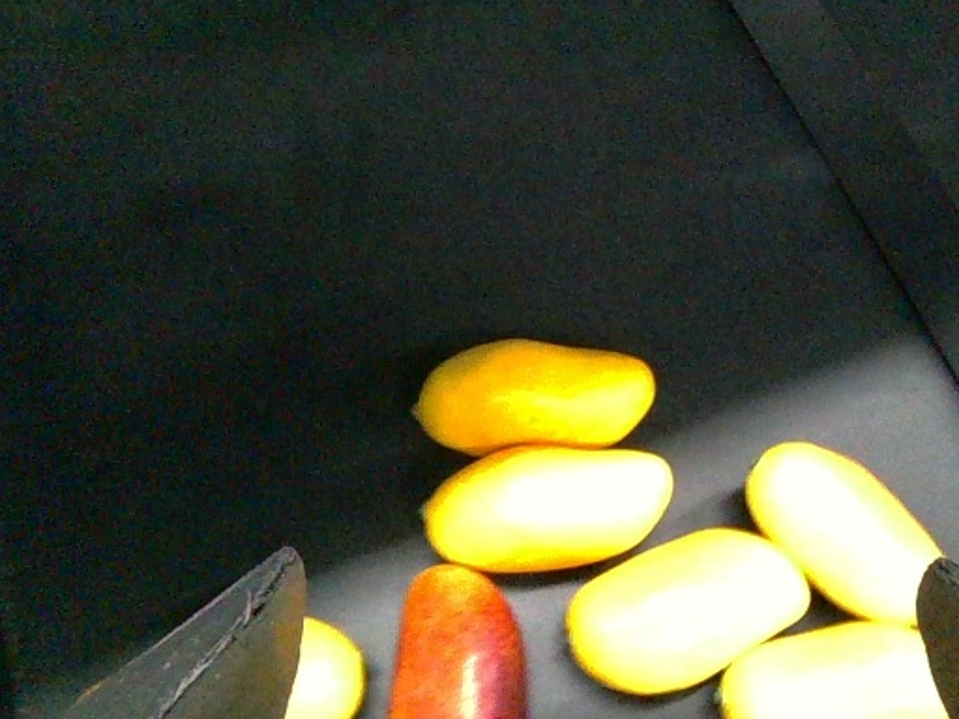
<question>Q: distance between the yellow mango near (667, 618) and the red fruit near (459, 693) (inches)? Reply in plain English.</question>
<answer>The 3D distance between the yellow mango near (667, 618) and the red fruit near (459, 693) comes to 3.8 inches.</answer>
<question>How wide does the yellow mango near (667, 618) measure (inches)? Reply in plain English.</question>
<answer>The physical width of the yellow mango near (667, 618) comes out to 2.4 inches.</answer>
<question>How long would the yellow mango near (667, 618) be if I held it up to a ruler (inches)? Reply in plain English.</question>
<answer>The estimate for the length of the yellow mango near (667, 618) is 4.3 inches.</answer>
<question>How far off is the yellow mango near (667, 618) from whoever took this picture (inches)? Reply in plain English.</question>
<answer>From the viewpoint of this photo, the yellow mango near (667, 618) is 13.0 inches away.</answer>
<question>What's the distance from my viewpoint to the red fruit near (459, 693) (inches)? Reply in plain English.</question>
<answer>The camera is separated from the red fruit near (459, 693) by 12.0 inches.</answer>
